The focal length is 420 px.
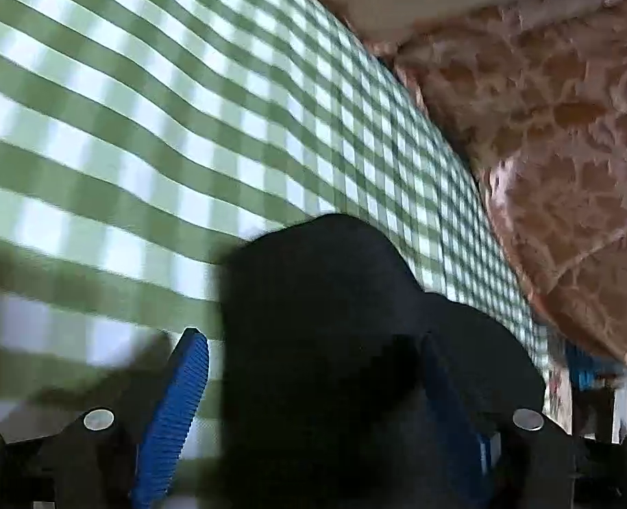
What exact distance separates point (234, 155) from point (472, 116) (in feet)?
1.22

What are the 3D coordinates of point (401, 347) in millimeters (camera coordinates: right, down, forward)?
(27, 28, 124)

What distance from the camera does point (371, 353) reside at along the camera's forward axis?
0.12 m

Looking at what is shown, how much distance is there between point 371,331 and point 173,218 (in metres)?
0.08

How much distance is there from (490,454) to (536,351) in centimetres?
70.3

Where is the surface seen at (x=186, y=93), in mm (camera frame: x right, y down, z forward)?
(-55, -70, 169)

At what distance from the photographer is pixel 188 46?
17.6 centimetres

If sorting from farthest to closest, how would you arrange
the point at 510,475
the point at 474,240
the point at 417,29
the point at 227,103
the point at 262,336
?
1. the point at 474,240
2. the point at 417,29
3. the point at 227,103
4. the point at 262,336
5. the point at 510,475

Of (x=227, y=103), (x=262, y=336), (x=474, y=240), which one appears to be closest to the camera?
(x=262, y=336)

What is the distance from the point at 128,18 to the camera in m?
0.15

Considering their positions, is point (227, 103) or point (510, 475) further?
point (227, 103)

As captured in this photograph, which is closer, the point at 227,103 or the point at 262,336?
the point at 262,336

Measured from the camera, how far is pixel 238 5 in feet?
0.71

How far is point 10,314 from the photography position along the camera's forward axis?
9.2 cm

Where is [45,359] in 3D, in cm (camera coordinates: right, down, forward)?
(-7.4, 3.0, 9.8)

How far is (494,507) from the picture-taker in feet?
0.22

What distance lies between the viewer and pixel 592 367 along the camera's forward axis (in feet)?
2.74

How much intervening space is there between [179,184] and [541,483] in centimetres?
14.8

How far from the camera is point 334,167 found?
0.830 feet

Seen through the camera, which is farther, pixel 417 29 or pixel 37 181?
pixel 417 29

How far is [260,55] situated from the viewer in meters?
0.22

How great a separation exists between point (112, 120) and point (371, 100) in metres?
0.24

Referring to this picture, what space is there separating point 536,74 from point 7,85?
0.44 meters
